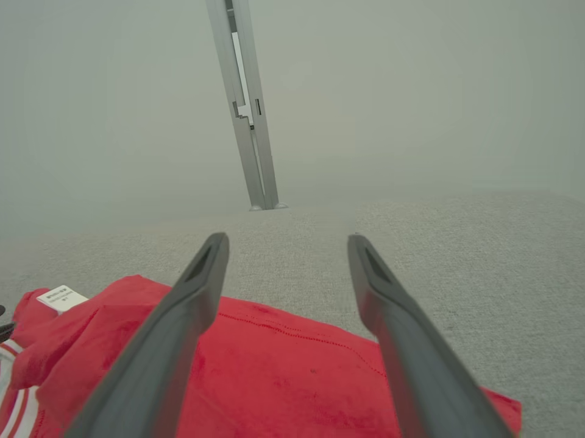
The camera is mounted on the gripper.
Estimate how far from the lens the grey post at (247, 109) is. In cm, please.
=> About 68.1 cm
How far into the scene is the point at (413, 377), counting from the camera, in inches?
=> About 2.5 in
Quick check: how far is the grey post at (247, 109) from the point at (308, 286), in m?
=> About 0.513 m
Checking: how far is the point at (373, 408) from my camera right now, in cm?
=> About 18.5 cm
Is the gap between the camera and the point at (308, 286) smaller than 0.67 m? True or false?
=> True
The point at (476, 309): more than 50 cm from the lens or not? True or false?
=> False
